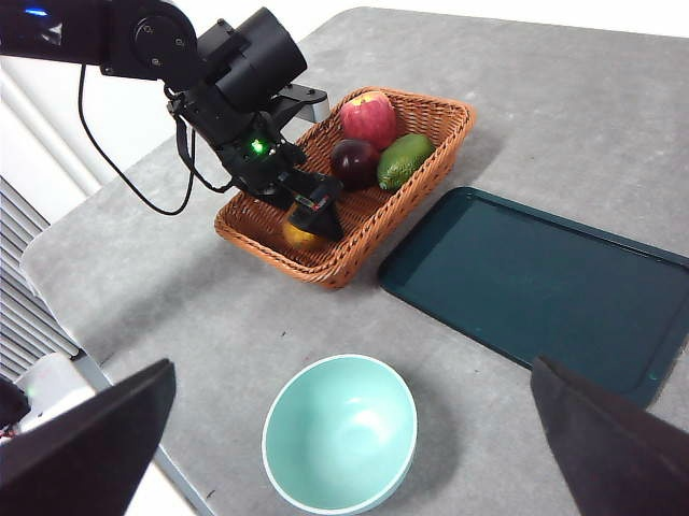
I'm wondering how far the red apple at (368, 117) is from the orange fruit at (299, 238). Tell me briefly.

I get 176 mm.

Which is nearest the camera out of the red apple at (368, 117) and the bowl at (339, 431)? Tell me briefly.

Pretty sure it's the bowl.

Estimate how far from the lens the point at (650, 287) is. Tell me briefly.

Depth: 422 mm.

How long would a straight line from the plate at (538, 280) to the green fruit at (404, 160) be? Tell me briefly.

approx 194 mm

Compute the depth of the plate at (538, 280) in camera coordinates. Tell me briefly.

Looks like 458 mm.

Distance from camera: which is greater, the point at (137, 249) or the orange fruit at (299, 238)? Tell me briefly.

It would be the point at (137, 249).

